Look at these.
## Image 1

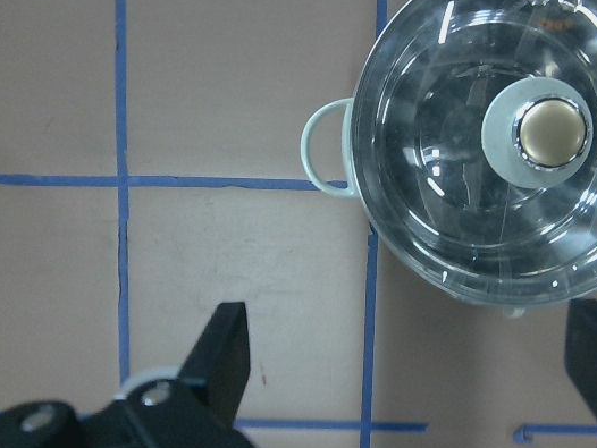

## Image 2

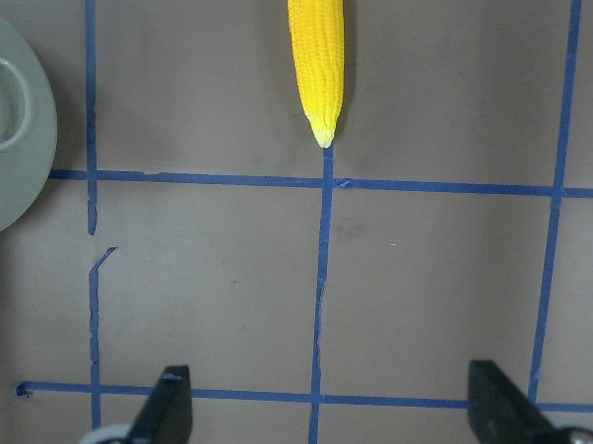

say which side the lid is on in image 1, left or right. Right.
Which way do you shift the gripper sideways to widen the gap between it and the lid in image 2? Right.
